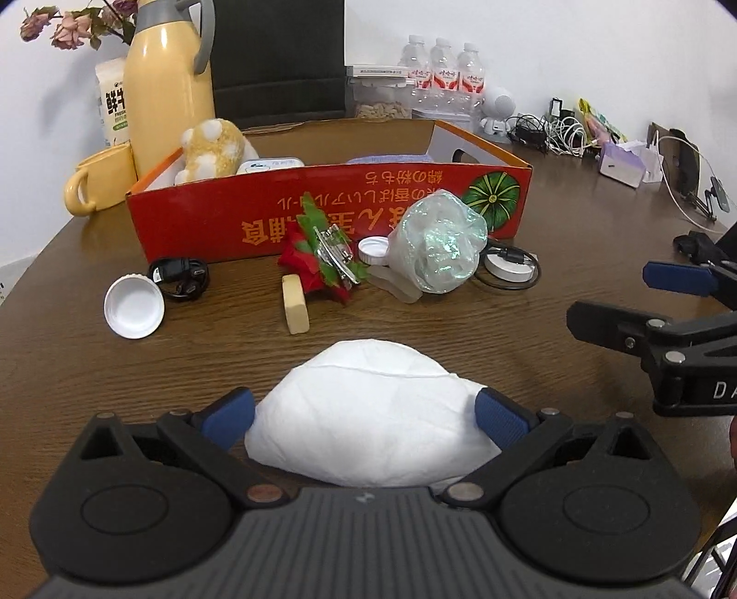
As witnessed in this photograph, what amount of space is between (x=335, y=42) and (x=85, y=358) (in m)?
0.578

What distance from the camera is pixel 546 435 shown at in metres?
0.078

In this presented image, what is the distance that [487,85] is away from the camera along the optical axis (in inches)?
25.68

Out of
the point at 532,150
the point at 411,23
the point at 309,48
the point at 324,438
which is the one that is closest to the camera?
the point at 324,438

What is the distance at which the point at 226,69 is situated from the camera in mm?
452

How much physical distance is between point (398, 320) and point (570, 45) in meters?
0.947

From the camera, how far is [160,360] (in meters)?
0.178

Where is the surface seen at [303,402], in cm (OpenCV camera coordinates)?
(-2.4, 3.6, 12.7)

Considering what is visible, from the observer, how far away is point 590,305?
0.418 ft

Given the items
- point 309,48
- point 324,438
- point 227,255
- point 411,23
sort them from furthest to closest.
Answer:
point 411,23 → point 309,48 → point 227,255 → point 324,438

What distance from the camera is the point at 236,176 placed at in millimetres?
210

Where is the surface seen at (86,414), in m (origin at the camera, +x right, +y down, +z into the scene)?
(-0.161, 0.061, 0.142)

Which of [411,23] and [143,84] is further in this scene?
[411,23]

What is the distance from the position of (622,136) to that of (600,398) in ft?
3.364

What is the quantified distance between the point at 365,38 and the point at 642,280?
2.165 feet

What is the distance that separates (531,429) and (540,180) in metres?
0.494

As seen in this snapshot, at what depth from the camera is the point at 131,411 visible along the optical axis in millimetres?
149

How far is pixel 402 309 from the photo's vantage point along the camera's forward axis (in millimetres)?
216

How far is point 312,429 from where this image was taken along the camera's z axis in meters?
0.121

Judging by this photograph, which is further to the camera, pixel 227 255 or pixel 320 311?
pixel 227 255

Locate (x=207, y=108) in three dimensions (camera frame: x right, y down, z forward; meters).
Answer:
(-0.231, -0.289, 0.401)

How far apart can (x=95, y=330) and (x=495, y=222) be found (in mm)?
336

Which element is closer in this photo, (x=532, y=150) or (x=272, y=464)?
(x=272, y=464)
